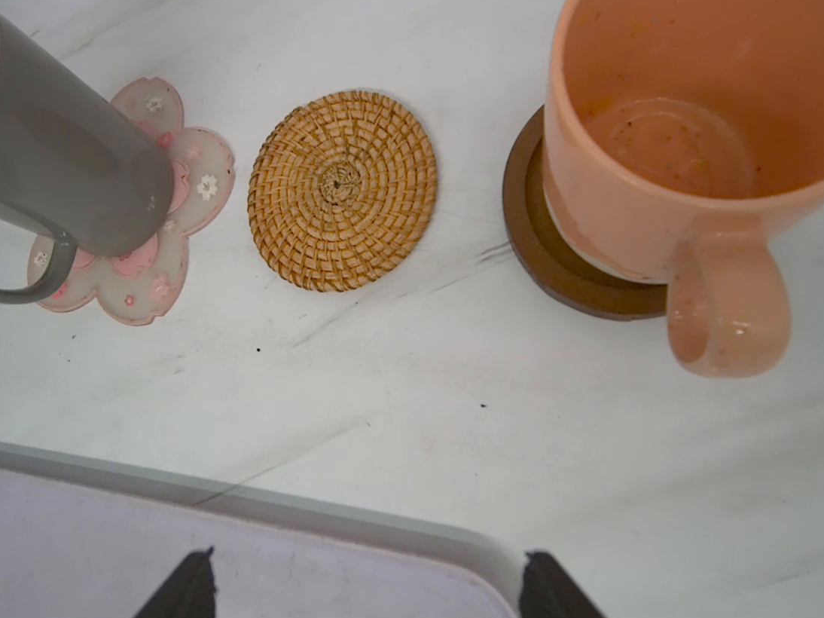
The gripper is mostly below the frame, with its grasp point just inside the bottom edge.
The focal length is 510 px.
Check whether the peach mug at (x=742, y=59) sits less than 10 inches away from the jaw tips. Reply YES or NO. YES.
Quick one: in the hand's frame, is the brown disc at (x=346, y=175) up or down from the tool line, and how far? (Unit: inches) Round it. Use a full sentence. Seen from the wrist camera, the brown disc at (x=346, y=175) sits off the gripper axis vertically, at 1 inch up.
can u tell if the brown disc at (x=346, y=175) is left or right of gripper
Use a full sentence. From the hand's current position, the brown disc at (x=346, y=175) is to the left.
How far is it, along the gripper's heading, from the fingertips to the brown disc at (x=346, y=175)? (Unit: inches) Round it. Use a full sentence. For the fingertips to be even with the brown disc at (x=346, y=175), the arm must advance 8 inches.
